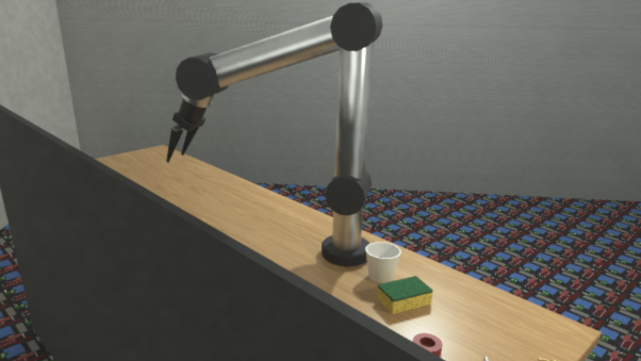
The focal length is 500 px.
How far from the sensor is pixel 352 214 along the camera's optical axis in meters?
1.321

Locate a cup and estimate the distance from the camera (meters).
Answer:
(382, 265), 1.241 meters

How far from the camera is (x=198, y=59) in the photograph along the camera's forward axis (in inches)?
47.78

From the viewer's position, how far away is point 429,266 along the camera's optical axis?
1.357 m

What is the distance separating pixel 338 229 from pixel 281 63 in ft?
1.502

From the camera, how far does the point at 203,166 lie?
2.097 m

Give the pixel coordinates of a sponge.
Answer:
[404, 294]

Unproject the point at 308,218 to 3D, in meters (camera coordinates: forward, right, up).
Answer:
(1.629, -0.041, -0.126)

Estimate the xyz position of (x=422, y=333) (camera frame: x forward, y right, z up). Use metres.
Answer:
(1.052, 0.215, -0.324)

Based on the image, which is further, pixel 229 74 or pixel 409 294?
pixel 229 74

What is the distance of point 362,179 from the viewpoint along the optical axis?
1.302 m

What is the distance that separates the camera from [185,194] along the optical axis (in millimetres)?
1802

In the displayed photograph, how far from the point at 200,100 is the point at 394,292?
68.2 cm

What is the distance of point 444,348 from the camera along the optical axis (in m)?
1.038

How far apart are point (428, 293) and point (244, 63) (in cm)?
70.6

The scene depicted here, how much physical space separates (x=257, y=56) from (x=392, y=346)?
846 mm

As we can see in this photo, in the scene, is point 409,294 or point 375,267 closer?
point 409,294

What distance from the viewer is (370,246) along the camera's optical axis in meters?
1.298
